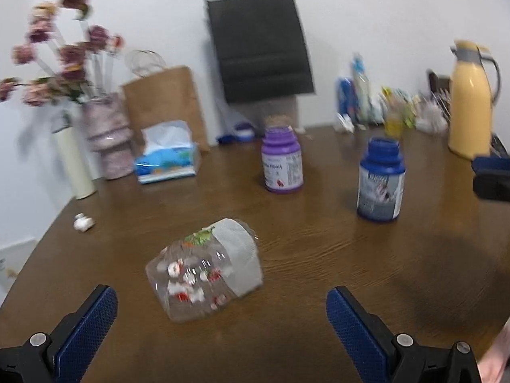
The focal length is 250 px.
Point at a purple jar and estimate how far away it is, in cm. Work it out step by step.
Location: (281, 148)
Edge pixels: (279, 126), (285, 193)
Apparent size = sqrt((285 - 279)**2 + (193 - 126)**2) = 67 px
Actual size ~ 10.3 cm
Distance = focal length * actual size / apparent size = 250 * 10.3 / 67 = 38.4 cm
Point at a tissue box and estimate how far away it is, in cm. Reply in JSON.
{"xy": [167, 163], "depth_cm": 51.7}
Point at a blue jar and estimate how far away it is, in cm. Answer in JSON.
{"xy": [382, 170], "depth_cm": 23.8}
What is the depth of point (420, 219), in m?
0.252
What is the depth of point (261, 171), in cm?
48.7
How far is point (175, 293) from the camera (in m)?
0.180
